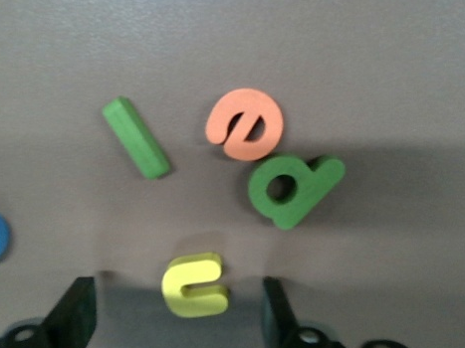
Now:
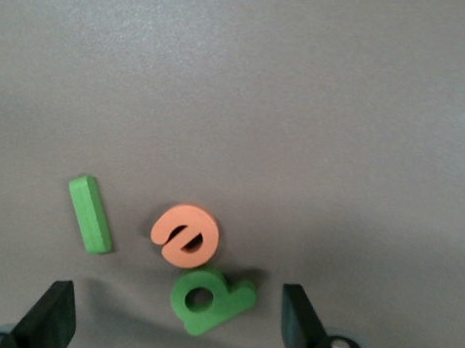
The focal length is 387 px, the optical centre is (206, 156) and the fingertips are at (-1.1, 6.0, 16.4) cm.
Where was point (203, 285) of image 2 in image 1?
[281, 172]
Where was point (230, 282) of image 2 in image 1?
[310, 160]
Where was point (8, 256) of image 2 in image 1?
[69, 212]
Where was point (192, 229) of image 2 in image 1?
[250, 114]
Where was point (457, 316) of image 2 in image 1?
out of view
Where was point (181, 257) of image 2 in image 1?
[247, 149]
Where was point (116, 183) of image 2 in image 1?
[152, 96]
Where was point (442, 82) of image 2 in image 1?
out of view
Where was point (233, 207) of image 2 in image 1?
[286, 80]
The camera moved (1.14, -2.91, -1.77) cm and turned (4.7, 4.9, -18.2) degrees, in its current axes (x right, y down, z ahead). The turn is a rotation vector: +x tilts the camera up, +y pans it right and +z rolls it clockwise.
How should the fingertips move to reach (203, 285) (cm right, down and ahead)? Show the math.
Match in image 1: (281, 172)
Lens distortion: small
With the camera's turn undone = (281, 172) rotated by (-4.7, -4.9, 18.2) degrees = (235, 221)
Parallax in y = 221 - 285 = -64 px
Pixels from centre = 221 - 156 = 65 px
Depth = (focal length * move down - pixels from centre * move ahead) / parallax = (387 * (-2.91) - 65 * (-1.77)) / (-64) = (-1126.17 - (-115.05)) / (-64) = -1011.12 / (-64) = 15.8 cm
Right of the camera = (x - centre x) * depth / focal length = (203 - 206) * 15.8 / 387 = -0.1 cm
Down from the camera = (y - centre y) * depth / focal length = (285 - 156) * 15.8 / 387 = 5.3 cm
Offset = (right, down, depth) - fingertips = (-0.1, 5.3, 15.8) - (-1.1, 6.0, 16.4) = (1.0, -0.7, -0.6) cm
Is that point where the fingertips would close? yes
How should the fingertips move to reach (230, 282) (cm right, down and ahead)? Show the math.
Match in image 1: (310, 160)
Lens distortion: small
With the camera's turn undone = (310, 160) rotated by (-4.7, -4.9, 18.2) degrees = (265, 218)
Parallax in y = 218 - 282 = -64 px
Pixels from centre = 218 - 156 = 62 px
Depth = (focal length * move down - pixels from centre * move ahead) / parallax = (387 * (-2.91) - 62 * (-1.77)) / (-64) = (-1126.17 - (-109.74)) / (-64) = -1016.43 / (-64) = 15.9 cm
Right of the camera = (x - centre x) * depth / focal length = (230 - 206) * 15.9 / 387 = 1.0 cm
Down from the camera = (y - centre y) * depth / focal length = (282 - 156) * 15.9 / 387 = 5.2 cm
Offset = (right, down, depth) - fingertips = (1.0, 5.2, 15.9) - (-1.1, 6.0, 16.4) = (2.1, -0.8, -0.5) cm
Is that point where the fingertips would close? maybe
